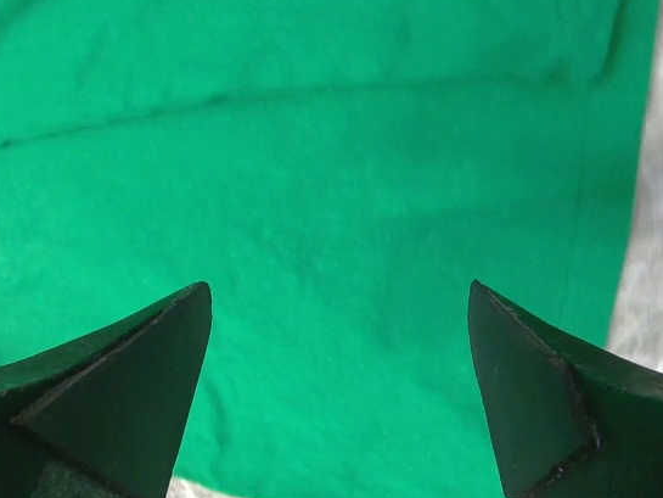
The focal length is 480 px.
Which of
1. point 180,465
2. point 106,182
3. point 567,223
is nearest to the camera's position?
point 567,223

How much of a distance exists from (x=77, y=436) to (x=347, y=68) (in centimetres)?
16.0

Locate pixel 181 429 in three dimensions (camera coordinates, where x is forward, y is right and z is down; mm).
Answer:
(128, -39, 47)

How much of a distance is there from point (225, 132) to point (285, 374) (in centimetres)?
13.2

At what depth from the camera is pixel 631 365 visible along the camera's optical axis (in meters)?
0.082

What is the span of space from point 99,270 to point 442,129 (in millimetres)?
214

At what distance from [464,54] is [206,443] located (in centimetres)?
27.3

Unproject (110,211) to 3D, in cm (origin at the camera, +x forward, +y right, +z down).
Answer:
(26.7, -12.1, -2.1)

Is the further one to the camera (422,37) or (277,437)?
(277,437)

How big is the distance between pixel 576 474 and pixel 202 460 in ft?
0.960

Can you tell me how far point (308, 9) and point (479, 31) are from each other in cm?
6.8

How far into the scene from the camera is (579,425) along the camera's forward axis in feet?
0.238

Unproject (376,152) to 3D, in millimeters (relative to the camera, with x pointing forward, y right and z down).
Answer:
(203, 19, -41)

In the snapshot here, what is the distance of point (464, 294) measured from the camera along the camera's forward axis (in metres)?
0.212

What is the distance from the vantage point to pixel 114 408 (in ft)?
0.306

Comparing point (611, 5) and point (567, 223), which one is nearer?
point (611, 5)

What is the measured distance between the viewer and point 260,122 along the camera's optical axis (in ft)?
0.709

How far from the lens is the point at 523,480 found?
98 millimetres

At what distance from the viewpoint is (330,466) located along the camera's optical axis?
27.9 centimetres

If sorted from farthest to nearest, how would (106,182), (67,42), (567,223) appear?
1. (106,182)
2. (67,42)
3. (567,223)

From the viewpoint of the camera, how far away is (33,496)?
0.073 m

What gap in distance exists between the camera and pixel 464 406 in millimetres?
232

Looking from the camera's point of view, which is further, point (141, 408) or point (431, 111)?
point (431, 111)
